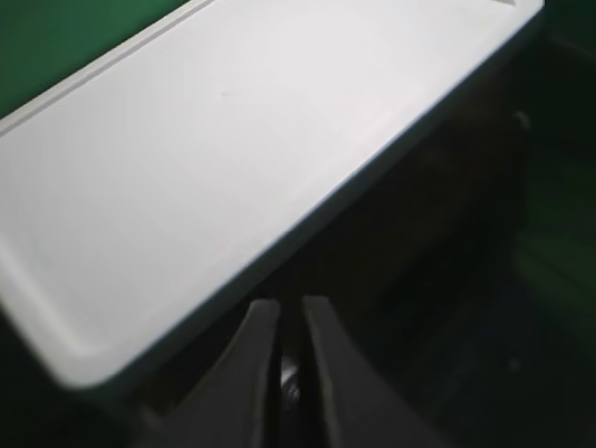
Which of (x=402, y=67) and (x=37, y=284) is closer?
(x=37, y=284)

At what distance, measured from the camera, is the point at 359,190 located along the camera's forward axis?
0.846ft

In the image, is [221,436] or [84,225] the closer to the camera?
[221,436]

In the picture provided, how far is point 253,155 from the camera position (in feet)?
0.900

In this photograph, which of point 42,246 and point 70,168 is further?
point 70,168

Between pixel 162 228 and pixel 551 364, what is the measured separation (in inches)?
14.84

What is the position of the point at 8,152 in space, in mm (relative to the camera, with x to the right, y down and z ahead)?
(-177, -44, 331)

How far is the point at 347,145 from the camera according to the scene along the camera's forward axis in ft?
0.865

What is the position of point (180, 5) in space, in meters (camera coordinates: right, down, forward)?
(-0.090, -0.167, 0.411)

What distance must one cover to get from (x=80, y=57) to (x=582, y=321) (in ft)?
1.533

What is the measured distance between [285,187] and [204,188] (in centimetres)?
4.1

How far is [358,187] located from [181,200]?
0.085 meters

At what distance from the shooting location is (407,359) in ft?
1.575

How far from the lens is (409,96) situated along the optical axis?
276 mm

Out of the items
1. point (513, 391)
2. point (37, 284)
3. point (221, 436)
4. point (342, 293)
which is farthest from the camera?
point (513, 391)

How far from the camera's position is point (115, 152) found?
303mm

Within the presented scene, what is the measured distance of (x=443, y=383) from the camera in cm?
48.8

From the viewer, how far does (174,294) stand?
0.226 m

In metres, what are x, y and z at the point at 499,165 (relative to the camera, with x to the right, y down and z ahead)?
(0.146, -0.042, 0.402)

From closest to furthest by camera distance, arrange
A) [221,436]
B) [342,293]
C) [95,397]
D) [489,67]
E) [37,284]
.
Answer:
[221,436]
[95,397]
[37,284]
[489,67]
[342,293]

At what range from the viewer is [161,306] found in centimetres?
22.4

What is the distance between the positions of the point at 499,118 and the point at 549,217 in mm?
255

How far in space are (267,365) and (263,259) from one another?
143 millimetres
